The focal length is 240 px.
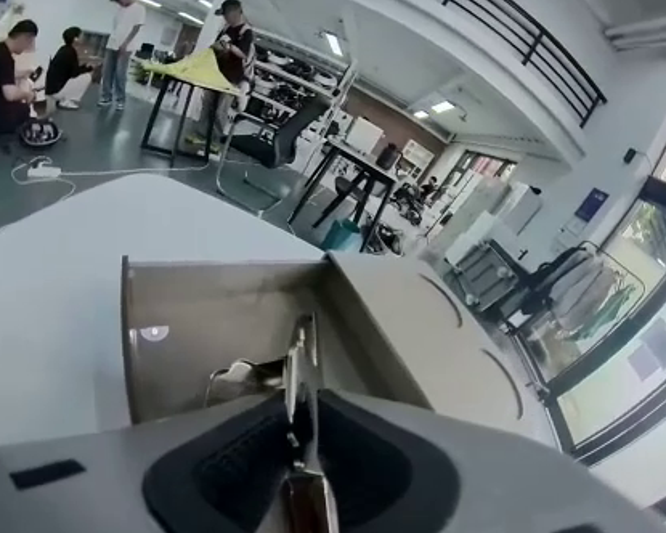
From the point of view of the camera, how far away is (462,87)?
332.9cm

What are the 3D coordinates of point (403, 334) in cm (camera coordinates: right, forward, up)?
(5.6, 18.5, -5.3)

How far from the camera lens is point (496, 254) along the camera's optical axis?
2921 millimetres

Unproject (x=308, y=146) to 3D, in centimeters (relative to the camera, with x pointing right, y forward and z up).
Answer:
(-33.7, 345.7, 182.3)

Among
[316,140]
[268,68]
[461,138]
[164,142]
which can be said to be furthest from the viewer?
[461,138]

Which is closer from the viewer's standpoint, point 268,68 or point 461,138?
point 268,68

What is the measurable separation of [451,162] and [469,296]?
12.369 feet

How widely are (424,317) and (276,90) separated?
146.08 inches

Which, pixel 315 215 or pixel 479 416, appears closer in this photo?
pixel 479 416

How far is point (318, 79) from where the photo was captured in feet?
8.828

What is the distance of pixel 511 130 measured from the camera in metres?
3.714

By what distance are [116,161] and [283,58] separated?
2530mm

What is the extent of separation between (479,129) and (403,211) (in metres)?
2.632

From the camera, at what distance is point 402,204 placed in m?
5.620

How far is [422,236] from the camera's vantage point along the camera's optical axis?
4980 millimetres

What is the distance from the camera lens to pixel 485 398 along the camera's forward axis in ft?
0.584

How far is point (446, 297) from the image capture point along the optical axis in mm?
278
